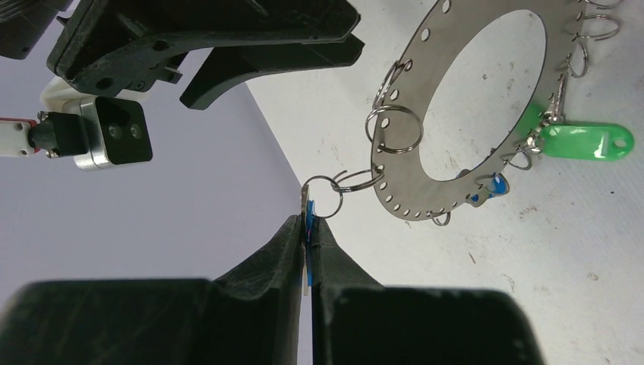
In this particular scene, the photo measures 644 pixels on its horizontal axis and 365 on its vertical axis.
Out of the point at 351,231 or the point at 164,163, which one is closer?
the point at 351,231

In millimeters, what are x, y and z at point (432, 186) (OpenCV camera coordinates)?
(58, 0, 169)

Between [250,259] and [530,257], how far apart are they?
0.899 feet

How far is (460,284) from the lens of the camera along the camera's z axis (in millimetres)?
374

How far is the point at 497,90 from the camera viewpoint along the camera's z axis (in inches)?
9.52

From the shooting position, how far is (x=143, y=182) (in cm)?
63.5

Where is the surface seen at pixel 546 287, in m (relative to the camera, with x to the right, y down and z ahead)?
(0.192, 0.086, 0.276)

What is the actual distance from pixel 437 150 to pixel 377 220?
0.594 feet

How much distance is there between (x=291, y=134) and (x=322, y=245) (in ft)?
1.762

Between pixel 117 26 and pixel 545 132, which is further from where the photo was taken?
pixel 545 132

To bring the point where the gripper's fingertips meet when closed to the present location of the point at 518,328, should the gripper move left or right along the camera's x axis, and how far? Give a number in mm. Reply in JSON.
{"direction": "right", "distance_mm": 24}

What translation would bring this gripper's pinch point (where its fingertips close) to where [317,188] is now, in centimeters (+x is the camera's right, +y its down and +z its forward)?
(-0.1, -1.3, 47.4)

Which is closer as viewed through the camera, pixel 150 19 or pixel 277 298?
pixel 277 298

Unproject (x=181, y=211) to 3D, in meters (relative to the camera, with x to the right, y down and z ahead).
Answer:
(-0.271, 0.048, 0.643)

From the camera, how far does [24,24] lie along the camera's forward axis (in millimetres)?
181

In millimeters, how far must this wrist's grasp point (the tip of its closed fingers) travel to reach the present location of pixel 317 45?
105

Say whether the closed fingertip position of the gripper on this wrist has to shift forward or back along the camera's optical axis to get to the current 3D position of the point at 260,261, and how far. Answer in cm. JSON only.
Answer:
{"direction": "back", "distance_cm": 5.9}

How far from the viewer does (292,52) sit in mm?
192

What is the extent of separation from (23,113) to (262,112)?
441 mm

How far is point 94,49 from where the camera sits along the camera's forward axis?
132 millimetres

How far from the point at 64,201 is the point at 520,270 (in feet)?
2.304

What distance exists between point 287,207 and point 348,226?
18.6 cm

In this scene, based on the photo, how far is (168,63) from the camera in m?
0.187

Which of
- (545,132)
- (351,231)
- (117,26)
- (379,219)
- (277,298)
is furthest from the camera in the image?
(351,231)

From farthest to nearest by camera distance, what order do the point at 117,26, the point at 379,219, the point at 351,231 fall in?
1. the point at 351,231
2. the point at 379,219
3. the point at 117,26

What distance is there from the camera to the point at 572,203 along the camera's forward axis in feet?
0.750

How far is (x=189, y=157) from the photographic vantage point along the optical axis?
0.678 meters
